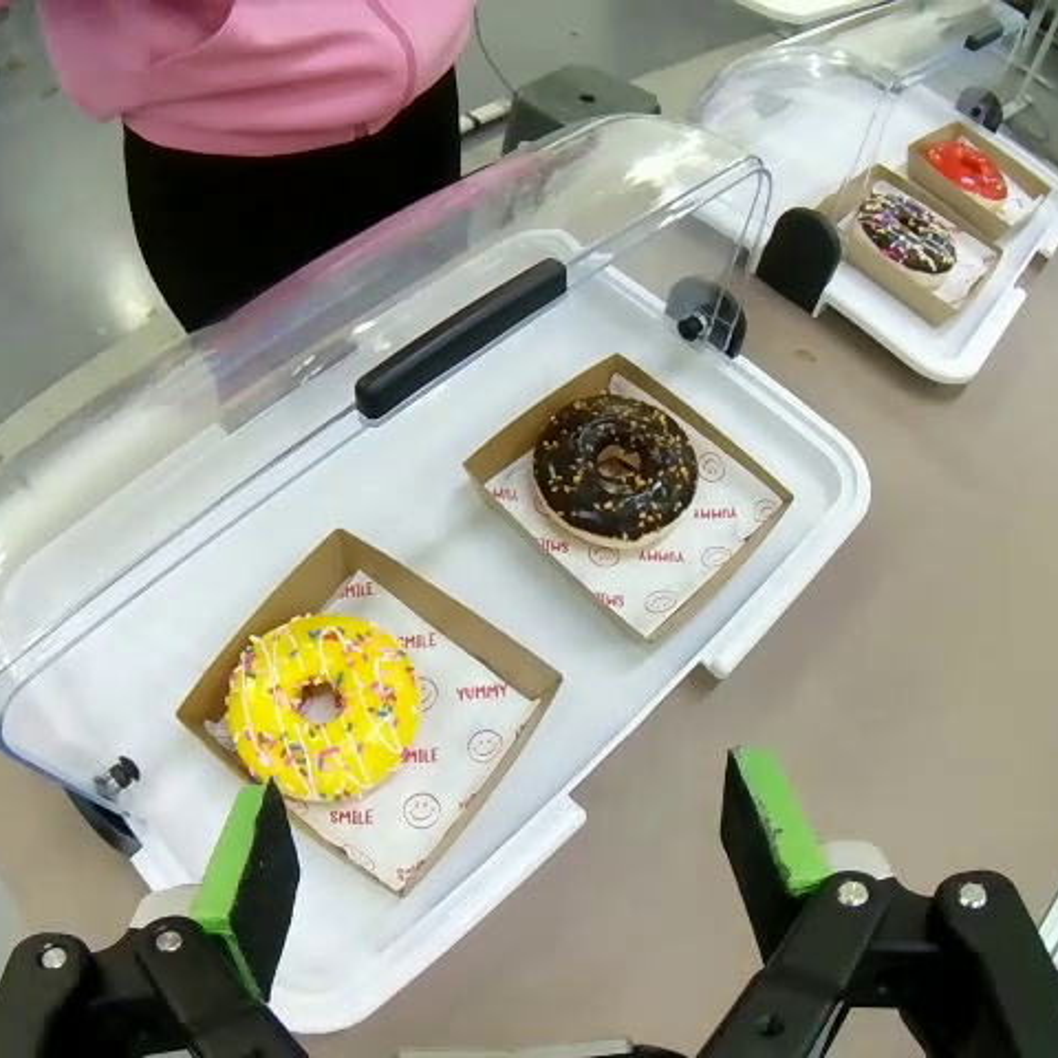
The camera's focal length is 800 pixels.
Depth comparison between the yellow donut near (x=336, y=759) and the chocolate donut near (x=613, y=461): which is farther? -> the chocolate donut
